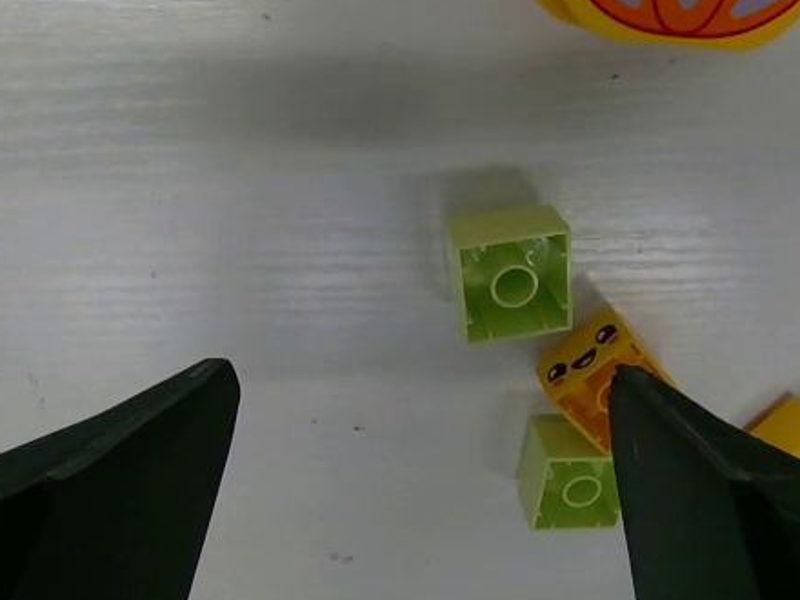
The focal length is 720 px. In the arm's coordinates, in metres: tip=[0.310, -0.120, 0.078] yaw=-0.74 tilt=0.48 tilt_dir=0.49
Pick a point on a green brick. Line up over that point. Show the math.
Green brick: at (510, 271)
Going straight down, the gripper lands at: (382, 262)
Offset right in the image ≈ 0.033 m
Offset up in the image ≈ 0.002 m
Image right, in the arm's axes = (cos(yaw), sin(yaw)) = (cos(-0.74), sin(-0.74)) = (0.738, -0.674)
Image up, in the arm's axes = (-sin(yaw), cos(yaw)) = (0.674, 0.738)
Move = offset right × image right + offset up × image up = 0.033 × (0.738, -0.674) + 0.002 × (0.674, 0.738) = (0.026, -0.021) m
Goal = tip + move = (0.310, -0.120) + (0.026, -0.021) = (0.336, -0.141) m
Distance to move = √(0.026² + (-0.021)²) = 0.033 m
Already lined up (within 0.02 m)? 0.033 ≥ 0.02, so no
